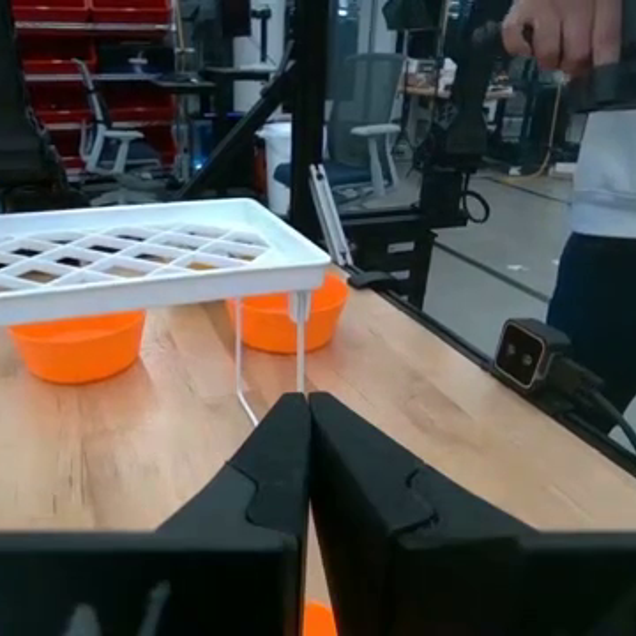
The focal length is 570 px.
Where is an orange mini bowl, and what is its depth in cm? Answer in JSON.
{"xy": [75, 350], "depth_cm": 43.9}
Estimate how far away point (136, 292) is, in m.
0.248
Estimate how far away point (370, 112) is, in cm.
354.3
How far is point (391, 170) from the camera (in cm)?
338.2
